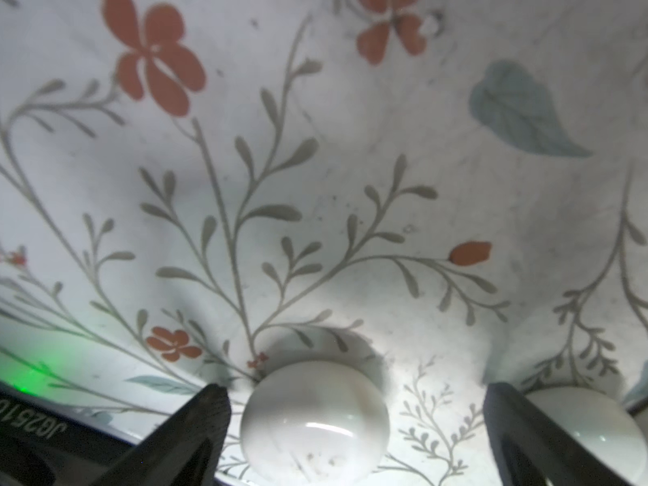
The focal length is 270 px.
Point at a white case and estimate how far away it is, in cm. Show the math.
Location: (314, 420)
Edge pixels: (241, 423), (389, 423)
Span in pixels = 389 - 241 = 148 px
Physical span: about 4.8 cm
Distance = focal length * physical span / span in pixels = 270 * 4.8 / 148 = 8.8 cm
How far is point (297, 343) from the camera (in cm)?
8.8
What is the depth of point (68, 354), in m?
0.089
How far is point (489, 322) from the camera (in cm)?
8.5
